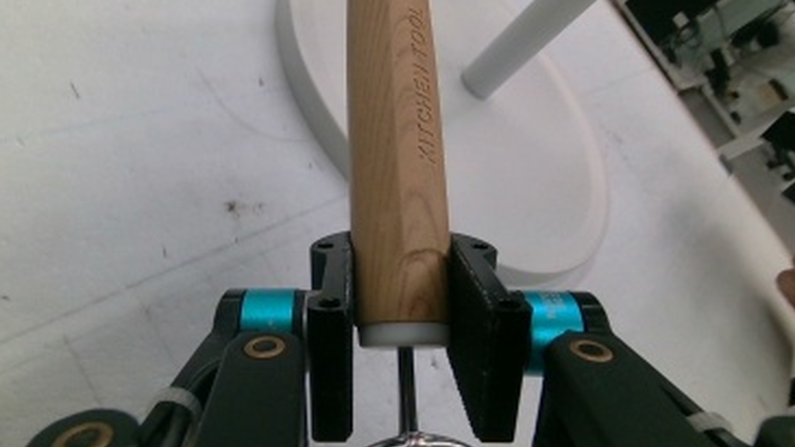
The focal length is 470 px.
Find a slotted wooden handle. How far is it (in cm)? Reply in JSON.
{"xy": [399, 225], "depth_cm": 9.8}
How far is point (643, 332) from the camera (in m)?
0.255
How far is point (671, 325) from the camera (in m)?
0.275
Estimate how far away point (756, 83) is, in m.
3.129
